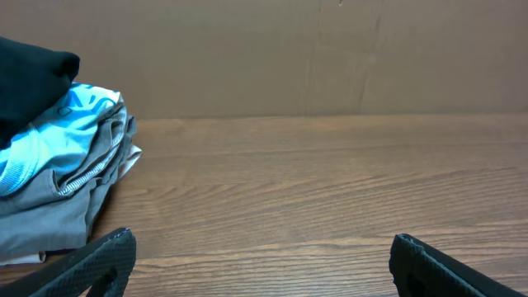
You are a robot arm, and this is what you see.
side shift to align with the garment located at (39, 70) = 25 centimeters to the left
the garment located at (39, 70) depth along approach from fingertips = 23 centimeters
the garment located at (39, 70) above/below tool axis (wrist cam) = 2 centimeters up
